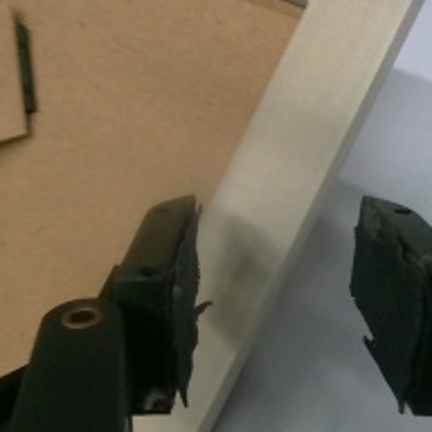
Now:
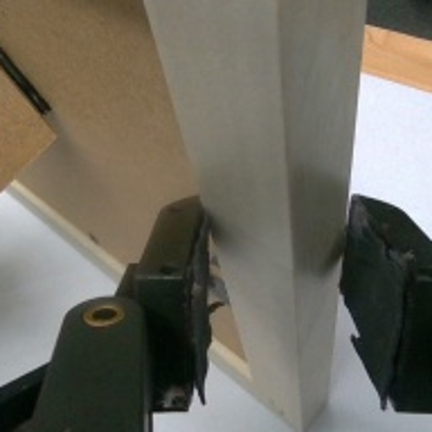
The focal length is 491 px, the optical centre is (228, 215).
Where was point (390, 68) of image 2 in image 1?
out of view
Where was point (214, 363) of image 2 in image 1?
hidden
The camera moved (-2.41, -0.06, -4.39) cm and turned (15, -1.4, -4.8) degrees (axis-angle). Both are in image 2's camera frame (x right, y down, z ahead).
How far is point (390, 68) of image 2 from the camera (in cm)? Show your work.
Match in image 1: out of view, so can't triangulate
Depth by eye ≈ 38.2 cm
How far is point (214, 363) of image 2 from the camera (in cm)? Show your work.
Match in image 1: hidden, so can't triangulate
Depth by eye ≈ 21.3 cm
